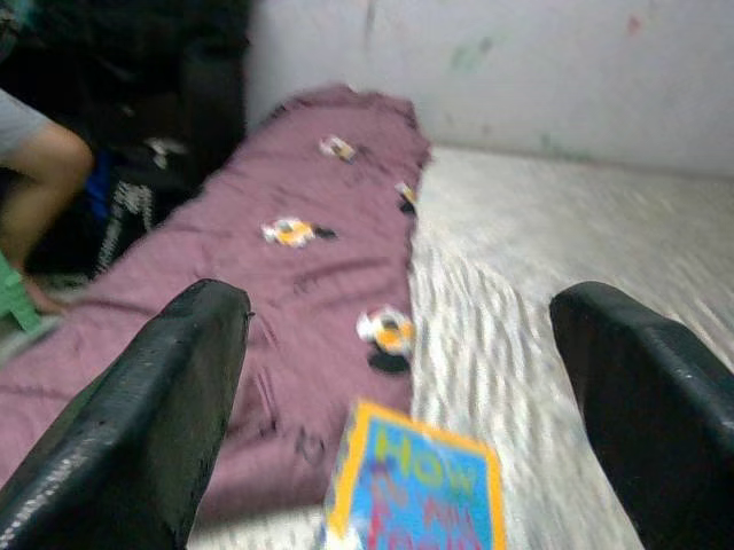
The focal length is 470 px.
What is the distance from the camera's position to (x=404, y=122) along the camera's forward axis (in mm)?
1282

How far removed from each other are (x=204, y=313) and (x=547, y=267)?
0.82 metres

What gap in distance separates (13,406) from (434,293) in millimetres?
545

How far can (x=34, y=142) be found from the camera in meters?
0.93

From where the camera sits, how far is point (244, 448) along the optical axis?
1.368ft

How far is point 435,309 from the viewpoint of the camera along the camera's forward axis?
70.0 cm

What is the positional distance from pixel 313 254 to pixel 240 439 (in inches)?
15.41

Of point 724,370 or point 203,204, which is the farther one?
point 203,204

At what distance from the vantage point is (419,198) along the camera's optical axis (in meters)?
1.05

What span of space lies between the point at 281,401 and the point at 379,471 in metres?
0.12

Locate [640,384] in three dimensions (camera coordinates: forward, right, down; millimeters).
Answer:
(72, 42, 17)

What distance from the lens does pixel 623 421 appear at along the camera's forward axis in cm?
7.6

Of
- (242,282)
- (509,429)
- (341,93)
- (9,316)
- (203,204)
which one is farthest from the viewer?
(341,93)

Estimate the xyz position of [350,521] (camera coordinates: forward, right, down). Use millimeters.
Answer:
(384, -14, 208)

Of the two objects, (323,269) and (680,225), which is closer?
(323,269)

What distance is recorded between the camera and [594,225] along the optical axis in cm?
99.0

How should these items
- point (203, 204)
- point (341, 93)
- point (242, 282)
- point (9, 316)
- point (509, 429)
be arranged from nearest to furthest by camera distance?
1. point (509, 429)
2. point (242, 282)
3. point (203, 204)
4. point (9, 316)
5. point (341, 93)

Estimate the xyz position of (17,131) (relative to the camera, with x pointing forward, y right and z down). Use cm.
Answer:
(90.4, -68.8, -27.9)

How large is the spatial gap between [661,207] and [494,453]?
0.90 metres

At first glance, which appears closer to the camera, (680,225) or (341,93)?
(680,225)

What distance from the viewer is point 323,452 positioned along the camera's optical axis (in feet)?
1.42

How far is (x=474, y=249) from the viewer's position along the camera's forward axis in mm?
865

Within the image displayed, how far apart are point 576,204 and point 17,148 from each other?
1.20 metres
